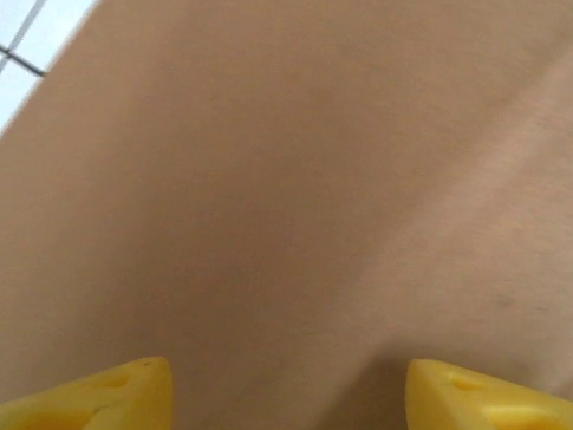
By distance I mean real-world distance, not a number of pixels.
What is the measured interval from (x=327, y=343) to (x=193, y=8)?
12.3cm

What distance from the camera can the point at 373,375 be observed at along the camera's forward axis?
0.107m

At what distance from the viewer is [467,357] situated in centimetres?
9.9

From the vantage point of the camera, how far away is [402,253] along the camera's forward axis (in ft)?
0.358

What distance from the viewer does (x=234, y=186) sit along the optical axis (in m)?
0.139

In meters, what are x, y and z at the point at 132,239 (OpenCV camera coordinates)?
(-0.051, 0.008, 0.154)

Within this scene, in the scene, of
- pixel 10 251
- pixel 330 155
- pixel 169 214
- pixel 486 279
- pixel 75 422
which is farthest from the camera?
pixel 10 251

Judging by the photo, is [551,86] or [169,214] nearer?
[551,86]

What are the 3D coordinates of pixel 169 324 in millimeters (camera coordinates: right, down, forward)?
(-35, 33, 139)

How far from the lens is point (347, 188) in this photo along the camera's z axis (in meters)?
0.120

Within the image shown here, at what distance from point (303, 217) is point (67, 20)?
25.9 cm

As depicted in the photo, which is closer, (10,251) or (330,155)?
(330,155)

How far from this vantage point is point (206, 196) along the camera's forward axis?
0.143 m

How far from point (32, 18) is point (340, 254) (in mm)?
309

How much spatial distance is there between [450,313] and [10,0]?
1.230ft

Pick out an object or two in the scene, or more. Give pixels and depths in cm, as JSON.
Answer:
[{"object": "flat cardboard", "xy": [319, 138], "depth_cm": 12.7}]

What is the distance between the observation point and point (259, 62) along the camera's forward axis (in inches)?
5.67

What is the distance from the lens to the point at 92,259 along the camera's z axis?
16.2cm
